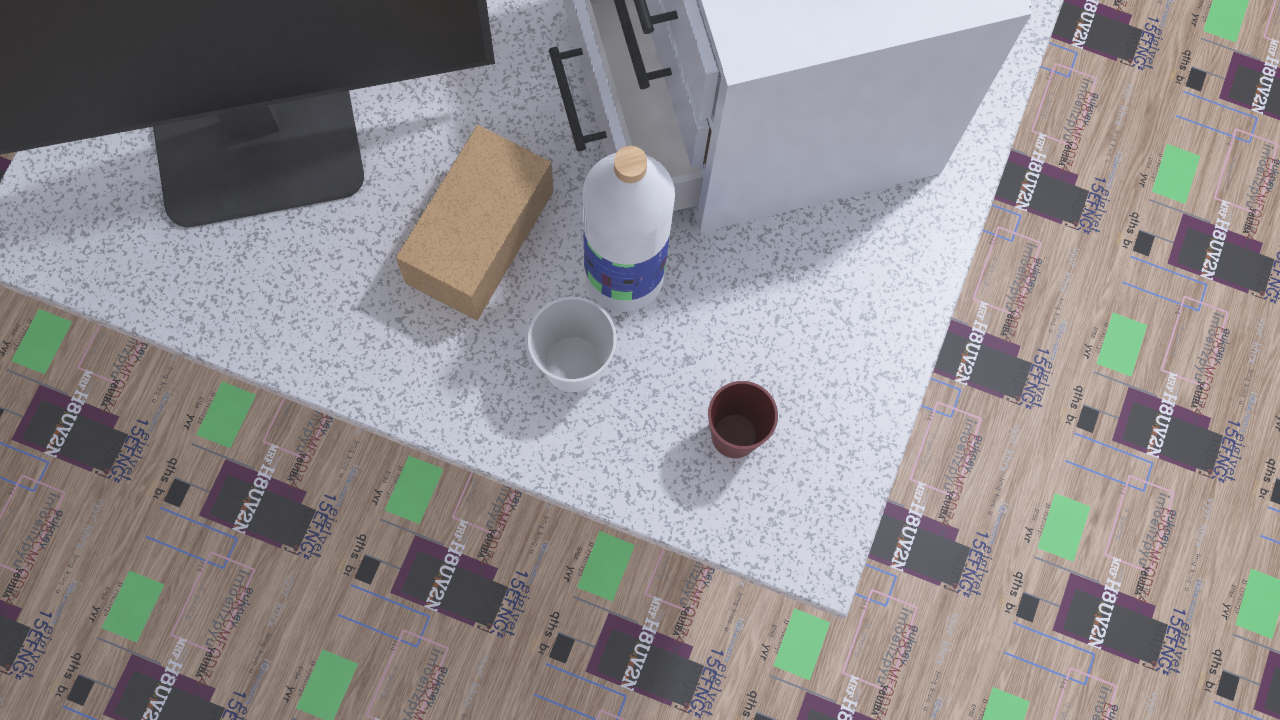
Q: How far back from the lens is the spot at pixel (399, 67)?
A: 1.58 metres
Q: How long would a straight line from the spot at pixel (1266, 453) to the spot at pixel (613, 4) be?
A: 1.44 metres
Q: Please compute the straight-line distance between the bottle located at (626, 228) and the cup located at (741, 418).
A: 0.30 metres
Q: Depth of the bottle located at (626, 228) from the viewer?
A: 1.41 metres
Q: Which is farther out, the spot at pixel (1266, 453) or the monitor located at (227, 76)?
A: The spot at pixel (1266, 453)
